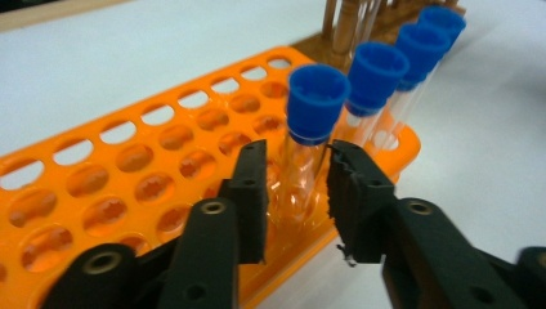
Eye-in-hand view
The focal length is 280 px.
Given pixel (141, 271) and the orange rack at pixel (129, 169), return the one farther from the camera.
The orange rack at pixel (129, 169), it's more distant.

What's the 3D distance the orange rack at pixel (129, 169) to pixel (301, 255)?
Close to 9.2 cm.

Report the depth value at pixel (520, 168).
The depth is 20.9 cm.

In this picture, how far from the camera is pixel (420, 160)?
Looks like 20.9 cm.

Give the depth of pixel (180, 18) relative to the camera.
It's 32.7 cm away.

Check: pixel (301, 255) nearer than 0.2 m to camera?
yes

